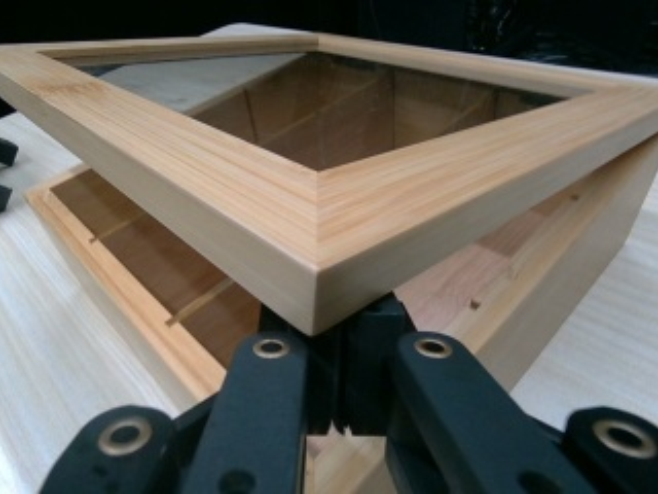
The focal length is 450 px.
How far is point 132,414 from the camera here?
0.191ft

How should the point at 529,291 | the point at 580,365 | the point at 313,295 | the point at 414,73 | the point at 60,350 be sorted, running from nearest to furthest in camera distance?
the point at 313,295
the point at 529,291
the point at 580,365
the point at 60,350
the point at 414,73

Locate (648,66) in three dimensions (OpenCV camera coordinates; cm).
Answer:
(120.6, -68.3, 180.6)

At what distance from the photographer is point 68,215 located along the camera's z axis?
0.675 ft

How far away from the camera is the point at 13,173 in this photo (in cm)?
41.1

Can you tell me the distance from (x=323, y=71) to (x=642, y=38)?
191.9cm

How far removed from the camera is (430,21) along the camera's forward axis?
1.668m

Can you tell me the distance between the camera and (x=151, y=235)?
210 millimetres

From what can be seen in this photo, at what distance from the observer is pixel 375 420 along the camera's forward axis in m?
0.079

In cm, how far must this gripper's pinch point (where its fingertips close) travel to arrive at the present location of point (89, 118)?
8.6

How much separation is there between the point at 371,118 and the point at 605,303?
163 mm

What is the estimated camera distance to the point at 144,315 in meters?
0.151

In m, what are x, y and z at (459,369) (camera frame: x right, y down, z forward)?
(0.019, 0.018, 0.067)

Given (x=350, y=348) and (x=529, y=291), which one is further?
(x=529, y=291)

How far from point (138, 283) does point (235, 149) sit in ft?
0.287

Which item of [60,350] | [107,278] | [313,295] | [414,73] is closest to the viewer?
[313,295]

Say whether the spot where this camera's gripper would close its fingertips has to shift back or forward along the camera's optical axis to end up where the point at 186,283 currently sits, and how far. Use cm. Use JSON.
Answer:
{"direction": "forward", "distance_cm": 11.6}

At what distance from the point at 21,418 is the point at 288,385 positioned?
0.221 metres

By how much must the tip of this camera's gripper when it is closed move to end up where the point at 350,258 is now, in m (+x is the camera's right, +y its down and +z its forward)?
(0.005, -0.005, -0.045)

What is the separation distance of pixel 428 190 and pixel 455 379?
1.49 inches

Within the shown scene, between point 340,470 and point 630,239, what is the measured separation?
0.817 feet

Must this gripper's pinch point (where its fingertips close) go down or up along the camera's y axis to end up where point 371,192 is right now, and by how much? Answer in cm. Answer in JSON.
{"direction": "up", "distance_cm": 1.7}

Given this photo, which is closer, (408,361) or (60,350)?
(408,361)

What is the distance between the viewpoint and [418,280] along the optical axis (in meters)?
0.246

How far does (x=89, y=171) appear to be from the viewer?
9.46 inches

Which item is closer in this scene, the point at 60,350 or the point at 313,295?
the point at 313,295

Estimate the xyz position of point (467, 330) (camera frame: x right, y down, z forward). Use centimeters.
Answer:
(3.7, 2.2, 12.4)
